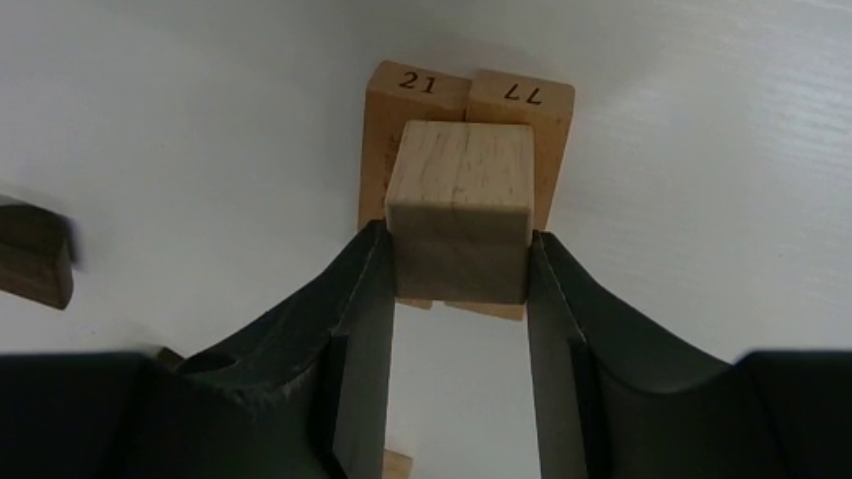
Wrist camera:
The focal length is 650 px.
Suppose someone pokes the small dark brown block located at (12, 243) so it slides left in the picture; does it go toward the centre or away from the centre of the frame? Away from the centre.
If a sheet were pulled sideways across the picture so it covered the small dark brown block located at (12, 243) before the tan cube located at (461, 197), which side would it come from, right or left? Left.
